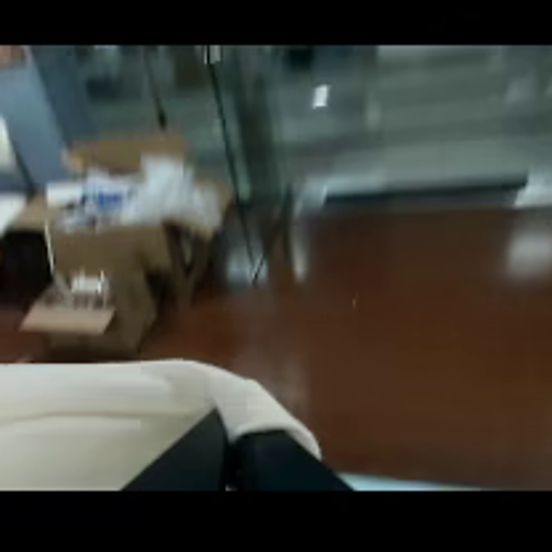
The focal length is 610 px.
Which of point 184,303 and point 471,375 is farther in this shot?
point 184,303

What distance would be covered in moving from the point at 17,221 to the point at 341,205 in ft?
3.90

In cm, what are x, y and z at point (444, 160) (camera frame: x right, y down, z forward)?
(66.2, -45.4, 248.7)

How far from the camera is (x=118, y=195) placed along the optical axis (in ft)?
6.44

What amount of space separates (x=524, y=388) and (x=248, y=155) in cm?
146.7

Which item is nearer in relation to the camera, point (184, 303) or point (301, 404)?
point (301, 404)

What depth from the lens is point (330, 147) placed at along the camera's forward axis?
263.6cm

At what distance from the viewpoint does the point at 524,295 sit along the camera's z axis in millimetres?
1751

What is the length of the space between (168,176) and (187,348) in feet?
1.88

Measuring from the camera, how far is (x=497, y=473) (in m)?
1.27

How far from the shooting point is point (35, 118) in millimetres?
2026

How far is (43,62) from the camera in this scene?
199.9 cm

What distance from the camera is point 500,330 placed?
1647mm

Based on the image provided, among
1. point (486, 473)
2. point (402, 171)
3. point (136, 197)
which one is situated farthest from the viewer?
point (402, 171)

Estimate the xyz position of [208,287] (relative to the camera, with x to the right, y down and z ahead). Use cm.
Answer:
(-23.1, 4.1, 206.7)

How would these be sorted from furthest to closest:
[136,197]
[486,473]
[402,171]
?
[402,171] > [136,197] > [486,473]

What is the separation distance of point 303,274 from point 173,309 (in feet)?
1.47

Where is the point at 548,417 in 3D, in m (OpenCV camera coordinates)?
(0.596, 0.314, 1.383)

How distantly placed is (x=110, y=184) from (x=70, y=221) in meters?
0.19

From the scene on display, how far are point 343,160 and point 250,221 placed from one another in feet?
1.67

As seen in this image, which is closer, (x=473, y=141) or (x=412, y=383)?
(x=412, y=383)

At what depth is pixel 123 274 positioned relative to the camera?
188.8 cm

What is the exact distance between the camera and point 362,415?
1465 mm
